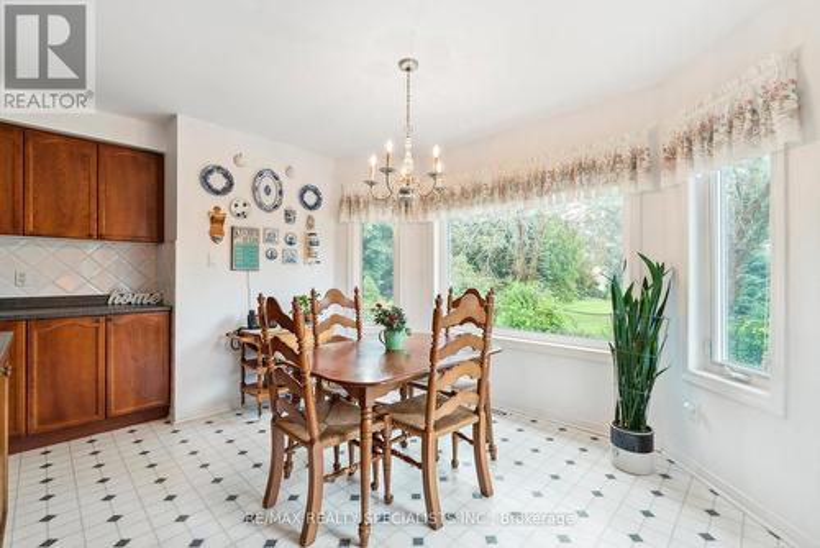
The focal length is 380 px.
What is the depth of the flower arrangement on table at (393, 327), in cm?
235.7
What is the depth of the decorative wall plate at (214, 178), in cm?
329.9
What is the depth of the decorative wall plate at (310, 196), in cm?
402.3
